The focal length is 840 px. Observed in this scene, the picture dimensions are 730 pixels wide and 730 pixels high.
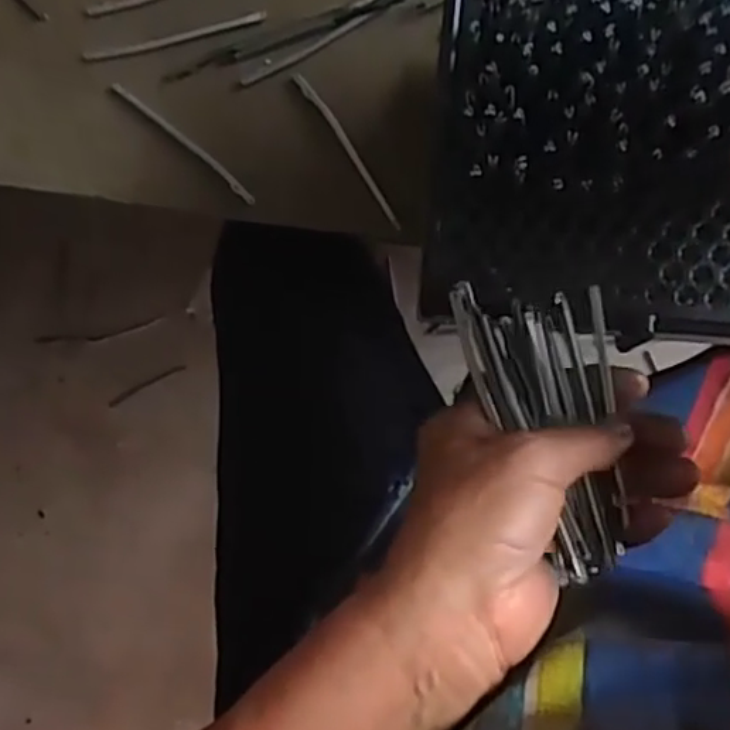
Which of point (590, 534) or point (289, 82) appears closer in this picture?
point (590, 534)

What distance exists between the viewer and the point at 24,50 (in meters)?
0.49

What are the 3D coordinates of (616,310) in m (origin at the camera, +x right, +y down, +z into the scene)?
(0.106, -0.023, 0.359)

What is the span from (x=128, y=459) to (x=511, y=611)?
799mm

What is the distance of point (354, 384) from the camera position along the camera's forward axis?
1.598ft

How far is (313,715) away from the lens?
26.9 cm

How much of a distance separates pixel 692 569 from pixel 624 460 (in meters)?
0.10

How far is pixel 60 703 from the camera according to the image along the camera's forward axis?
0.99 metres

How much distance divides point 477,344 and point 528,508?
0.07 metres

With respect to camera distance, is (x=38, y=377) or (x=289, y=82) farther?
(x=38, y=377)

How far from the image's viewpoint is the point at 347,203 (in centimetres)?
46.2

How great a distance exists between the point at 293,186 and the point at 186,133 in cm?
6.7

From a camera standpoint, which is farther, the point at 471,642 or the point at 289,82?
the point at 289,82

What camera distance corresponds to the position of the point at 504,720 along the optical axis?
10.69 inches

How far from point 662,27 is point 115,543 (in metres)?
0.86

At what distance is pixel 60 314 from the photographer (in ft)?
3.30

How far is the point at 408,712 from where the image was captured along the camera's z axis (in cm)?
27.7

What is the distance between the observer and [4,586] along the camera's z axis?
1.00 m

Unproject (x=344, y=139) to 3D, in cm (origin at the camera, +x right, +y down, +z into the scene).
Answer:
(-1.1, -12.2, 46.2)

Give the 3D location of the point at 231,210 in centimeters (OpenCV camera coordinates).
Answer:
(-7.5, -8.6, 47.3)

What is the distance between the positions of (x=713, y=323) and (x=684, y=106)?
0.09 m

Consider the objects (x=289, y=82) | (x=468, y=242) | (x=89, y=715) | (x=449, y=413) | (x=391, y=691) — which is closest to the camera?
(x=391, y=691)

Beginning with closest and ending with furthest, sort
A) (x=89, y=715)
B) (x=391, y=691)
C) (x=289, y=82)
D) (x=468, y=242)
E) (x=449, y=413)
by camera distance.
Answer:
(x=391, y=691) → (x=449, y=413) → (x=468, y=242) → (x=289, y=82) → (x=89, y=715)
